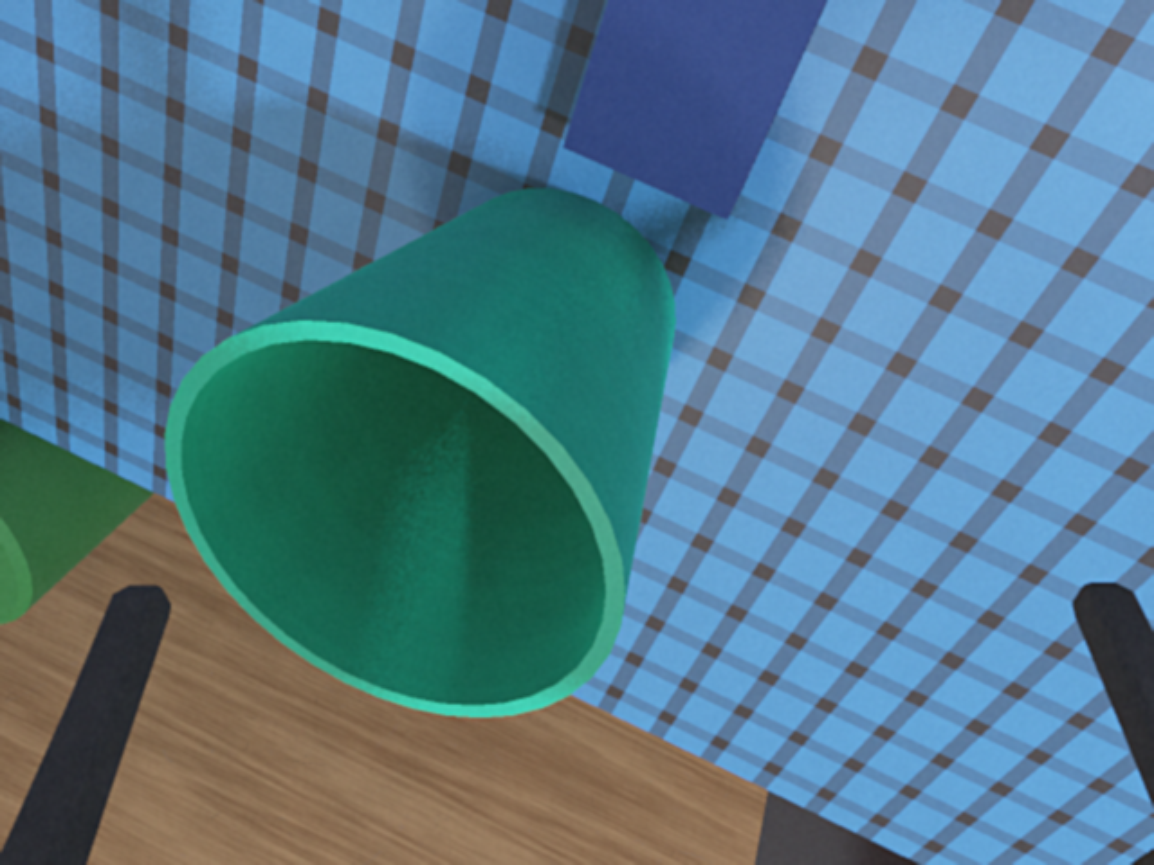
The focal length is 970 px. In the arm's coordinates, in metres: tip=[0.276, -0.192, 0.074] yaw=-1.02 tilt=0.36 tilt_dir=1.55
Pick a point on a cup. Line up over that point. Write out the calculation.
Cup: pixel (430, 478)
Spot straight below the gripper: (773, 214)
Gap right in the image ~ -0.064 m
Gap up in the image ~ -0.054 m
Image right, in the arm's axes = (cos(yaw), sin(yaw)) = (cos(-1.02), sin(-1.02)) = (0.523, -0.852)
Image up, in the arm's axes = (-sin(yaw), cos(yaw)) = (0.852, 0.523)
Move = gap right * image right + gap up * image up = -0.064 * (0.523, -0.852) + (-0.054) * (0.852, 0.523) = (-0.079, 0.026) m
Target = tip + move = (0.276, -0.192) + (-0.079, 0.026) = (0.197, -0.166) m
Distance to move = sqrt((-0.079)**2 + 0.026**2) = 0.083 m
Lined up before moving (within 0.02 m)? 0.083 >= 0.02, so no
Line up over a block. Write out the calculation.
Block: pixel (689, 91)
Spot straight below the gripper: (773, 214)
Gap right in the image ~ -0.015 m
Gap up in the image ~ 0.028 m
Image right, in the arm's axes = (cos(yaw), sin(yaw)) = (cos(-1.02), sin(-1.02)) = (0.523, -0.852)
Image up, in the arm's axes = (-sin(yaw), cos(yaw)) = (0.852, 0.523)
Move = gap right * image right + gap up * image up = -0.015 * (0.523, -0.852) + 0.028 * (0.852, 0.523) = (0.016, 0.027) m
Target = tip + move = (0.276, -0.192) + (0.016, 0.027) = (0.292, -0.165) m
Distance to move = sqrt(0.016**2 + 0.027**2) = 0.031 m
Lined up before moving (within 0.02 m)? 0.031 >= 0.02, so no
